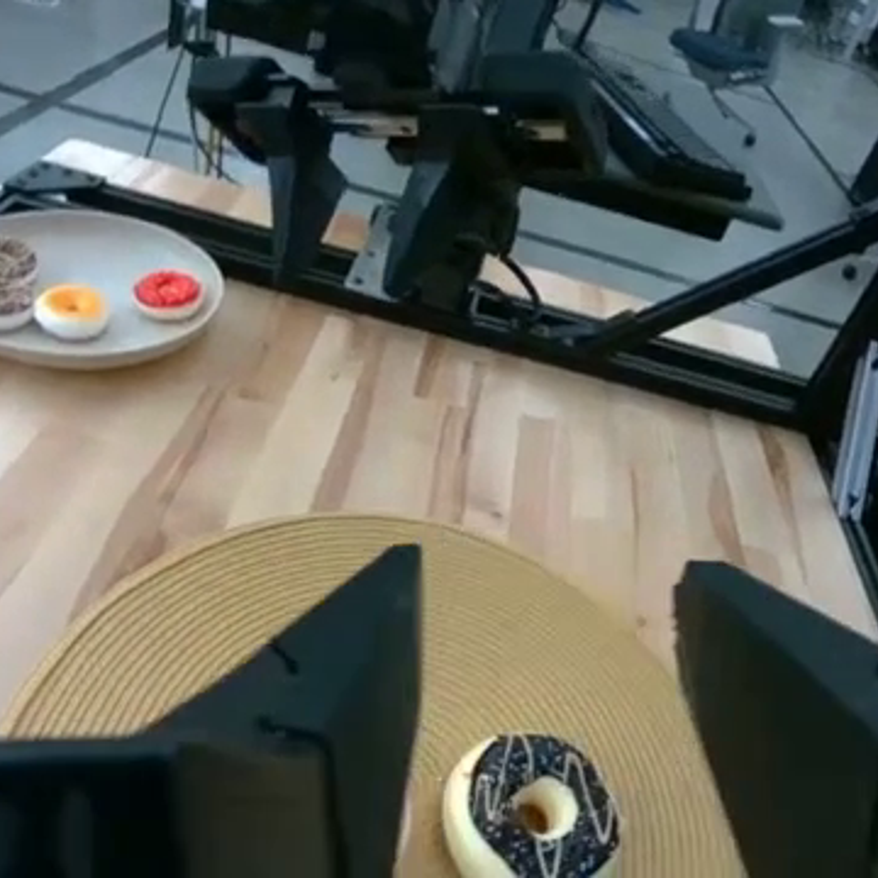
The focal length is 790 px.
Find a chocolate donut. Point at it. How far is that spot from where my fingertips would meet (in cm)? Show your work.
Where the fingertips would meet: pixel (560, 584), depth ~ 11.0 cm
Chocolate donut: pixel (532, 820), depth ~ 37.0 cm
Ahead = object depth - fingertip depth = 37.0 - 11.0 = 26.0 cm
Right of the fingertips ~ 1.1 cm
Down from the fingertips ~ 15.7 cm
Straight-line distance = sqrt(ahead**2 + right**2 + down**2) = sqrt(26.0**2 + 1.1**2 + 15.7**2) = 30.4 cm
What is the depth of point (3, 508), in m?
0.442
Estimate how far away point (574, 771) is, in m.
0.375
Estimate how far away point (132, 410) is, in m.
0.527
